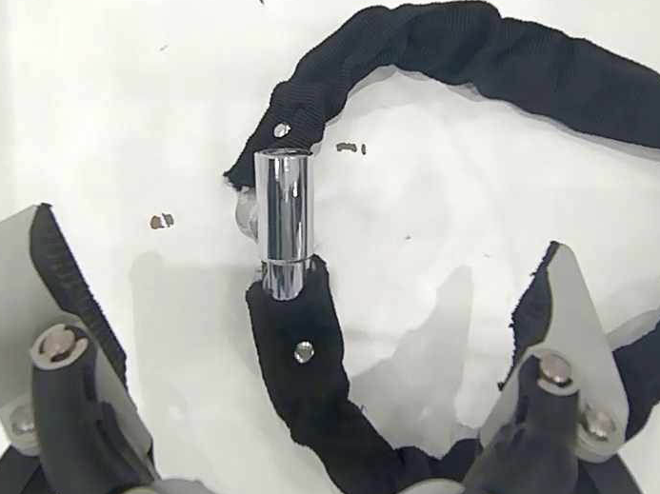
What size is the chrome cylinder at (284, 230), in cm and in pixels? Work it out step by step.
Real span: about 4.7 cm
Endpoints: (282, 148), (286, 300)
Span in pixels = sqrt((286 - 282)^2 + (300 - 148)^2) = 152 px
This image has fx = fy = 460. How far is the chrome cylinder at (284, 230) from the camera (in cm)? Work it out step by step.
Depth = focal length * real span / span in pixels = 460 * 4.7 / 152 = 14.2 cm
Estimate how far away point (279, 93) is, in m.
0.174
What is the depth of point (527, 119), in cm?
18.4
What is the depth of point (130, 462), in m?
0.071
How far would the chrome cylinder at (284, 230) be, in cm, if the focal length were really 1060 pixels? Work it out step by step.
Depth = focal length * real span / span in pixels = 1060 * 4.7 / 152 = 32.8 cm
